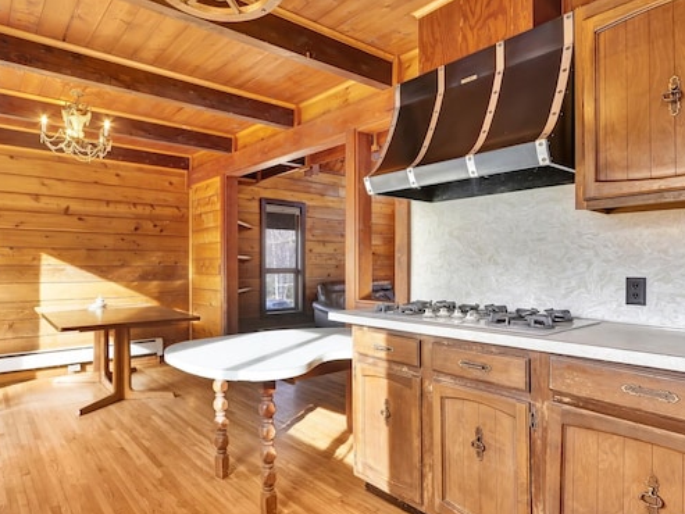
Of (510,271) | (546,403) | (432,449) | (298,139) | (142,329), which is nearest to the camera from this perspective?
(546,403)

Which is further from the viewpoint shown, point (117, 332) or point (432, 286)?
point (117, 332)

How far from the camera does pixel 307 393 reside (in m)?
4.11

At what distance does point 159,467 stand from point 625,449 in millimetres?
2327

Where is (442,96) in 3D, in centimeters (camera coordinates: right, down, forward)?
(53, -86, 247)

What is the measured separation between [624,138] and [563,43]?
543 millimetres

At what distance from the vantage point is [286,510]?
7.07 feet

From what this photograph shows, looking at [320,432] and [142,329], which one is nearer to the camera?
[320,432]

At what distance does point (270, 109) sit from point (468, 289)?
2.25 metres

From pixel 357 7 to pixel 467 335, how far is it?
5.98 feet

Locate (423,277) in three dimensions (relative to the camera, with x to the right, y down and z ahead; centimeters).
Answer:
(50, 13, 289)

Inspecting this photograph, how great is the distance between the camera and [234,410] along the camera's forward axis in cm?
356

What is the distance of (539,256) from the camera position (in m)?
2.34

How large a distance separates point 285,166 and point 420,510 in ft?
13.6

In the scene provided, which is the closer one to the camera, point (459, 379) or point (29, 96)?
point (459, 379)

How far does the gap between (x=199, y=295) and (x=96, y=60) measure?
311 cm

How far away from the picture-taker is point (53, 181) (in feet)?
15.3

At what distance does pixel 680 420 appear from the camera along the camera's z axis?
53.6 inches

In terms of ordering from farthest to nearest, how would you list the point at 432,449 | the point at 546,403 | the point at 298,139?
the point at 298,139, the point at 432,449, the point at 546,403

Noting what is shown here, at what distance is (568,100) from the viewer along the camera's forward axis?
198cm

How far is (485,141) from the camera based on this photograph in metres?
2.04

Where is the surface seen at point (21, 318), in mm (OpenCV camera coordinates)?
(-3303, 637, 4442)

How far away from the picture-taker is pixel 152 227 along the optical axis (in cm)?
533
